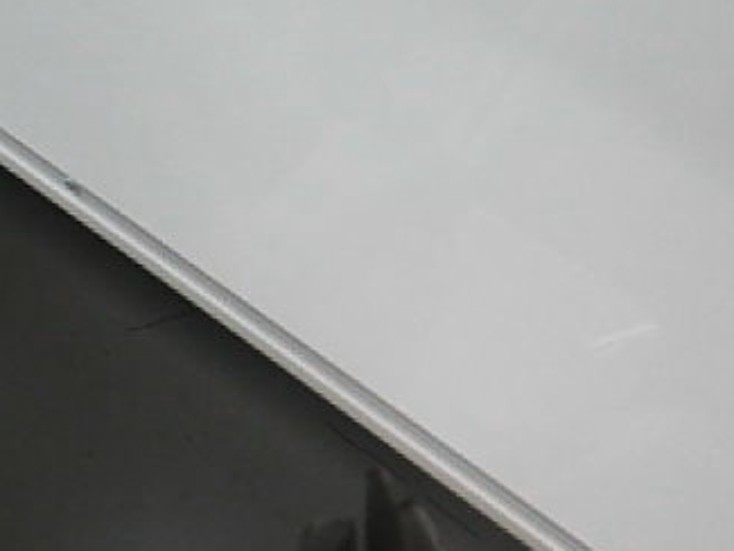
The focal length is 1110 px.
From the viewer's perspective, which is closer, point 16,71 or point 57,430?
point 16,71

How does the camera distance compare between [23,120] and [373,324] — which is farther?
[23,120]

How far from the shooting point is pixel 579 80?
1.234 feet

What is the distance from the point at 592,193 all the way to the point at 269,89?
13.7cm

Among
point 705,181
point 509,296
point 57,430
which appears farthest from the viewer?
point 57,430

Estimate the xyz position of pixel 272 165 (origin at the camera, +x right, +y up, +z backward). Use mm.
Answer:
(-39, 45, -457)

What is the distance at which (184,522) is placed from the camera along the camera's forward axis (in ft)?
3.665

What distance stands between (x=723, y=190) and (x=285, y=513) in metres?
0.830

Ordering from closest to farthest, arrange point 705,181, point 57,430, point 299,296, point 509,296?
point 705,181 < point 509,296 < point 299,296 < point 57,430

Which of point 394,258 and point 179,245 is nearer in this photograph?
point 394,258

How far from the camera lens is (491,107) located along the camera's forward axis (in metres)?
0.396

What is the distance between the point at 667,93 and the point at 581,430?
0.446ft

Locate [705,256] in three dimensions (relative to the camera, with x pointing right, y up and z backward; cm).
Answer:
(11.4, 0.6, -37.8)

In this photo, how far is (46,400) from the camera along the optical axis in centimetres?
117.3

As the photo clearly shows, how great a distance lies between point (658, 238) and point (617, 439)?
85 mm

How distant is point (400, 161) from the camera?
1.392 ft

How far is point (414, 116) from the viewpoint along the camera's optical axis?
413mm

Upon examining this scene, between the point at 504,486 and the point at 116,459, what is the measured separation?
0.764 m

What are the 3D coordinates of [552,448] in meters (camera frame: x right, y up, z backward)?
(0.073, -0.068, -0.439)

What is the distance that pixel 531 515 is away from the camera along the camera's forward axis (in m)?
0.454

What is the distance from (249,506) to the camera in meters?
1.127

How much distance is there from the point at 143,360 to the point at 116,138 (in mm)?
731

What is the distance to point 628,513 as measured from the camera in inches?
17.07
